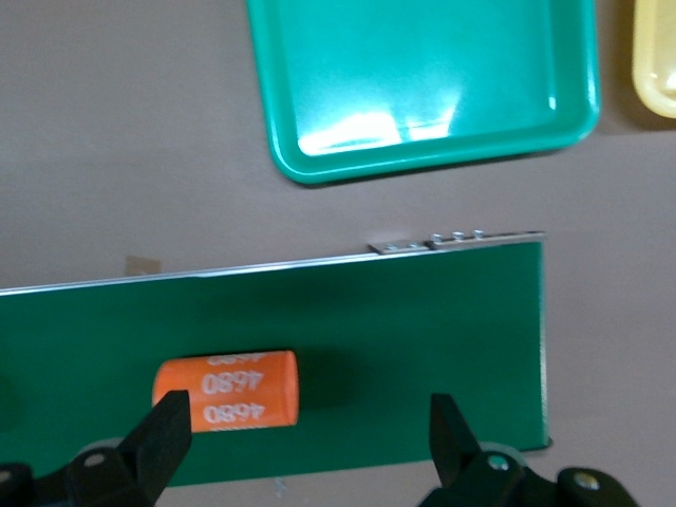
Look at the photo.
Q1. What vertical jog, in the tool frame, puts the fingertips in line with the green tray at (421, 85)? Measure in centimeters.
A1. 17.6 cm up

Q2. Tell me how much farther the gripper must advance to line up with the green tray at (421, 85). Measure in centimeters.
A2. 18.2 cm

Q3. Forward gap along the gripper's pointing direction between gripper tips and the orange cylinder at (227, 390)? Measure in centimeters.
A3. 7.3 cm

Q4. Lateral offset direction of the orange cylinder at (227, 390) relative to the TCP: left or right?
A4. left

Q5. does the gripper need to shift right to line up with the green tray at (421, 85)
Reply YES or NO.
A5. YES

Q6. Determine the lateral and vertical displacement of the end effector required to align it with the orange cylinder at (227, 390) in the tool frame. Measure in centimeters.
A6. 5.5 cm left, 2.8 cm down

